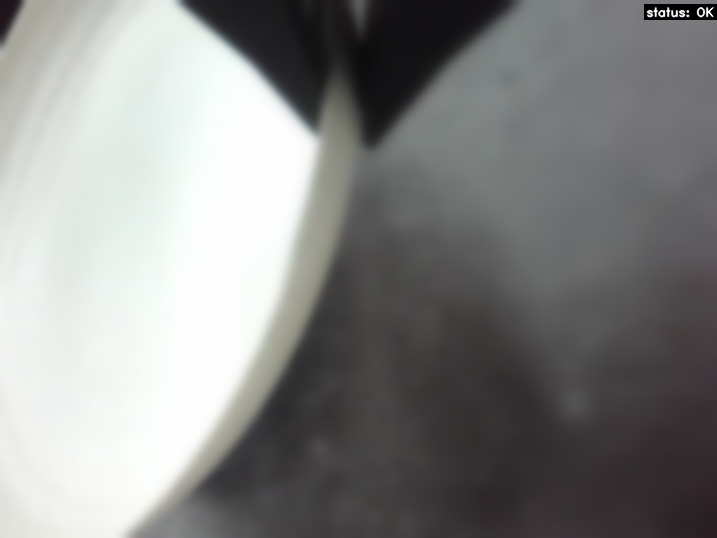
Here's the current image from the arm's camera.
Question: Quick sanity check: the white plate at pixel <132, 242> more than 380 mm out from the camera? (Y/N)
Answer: N

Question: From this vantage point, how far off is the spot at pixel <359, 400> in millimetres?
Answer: 272

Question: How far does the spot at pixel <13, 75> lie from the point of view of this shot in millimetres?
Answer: 222

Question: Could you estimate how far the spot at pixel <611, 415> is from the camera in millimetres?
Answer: 212

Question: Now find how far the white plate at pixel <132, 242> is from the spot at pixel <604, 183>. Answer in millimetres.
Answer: 173

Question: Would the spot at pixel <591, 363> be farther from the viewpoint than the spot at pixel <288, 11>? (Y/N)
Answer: Y

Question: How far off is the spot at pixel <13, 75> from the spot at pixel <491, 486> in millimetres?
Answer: 253

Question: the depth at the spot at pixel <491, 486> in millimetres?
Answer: 234

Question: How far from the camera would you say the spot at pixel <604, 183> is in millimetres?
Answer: 220

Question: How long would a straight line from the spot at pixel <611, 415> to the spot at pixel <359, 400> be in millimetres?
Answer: 111

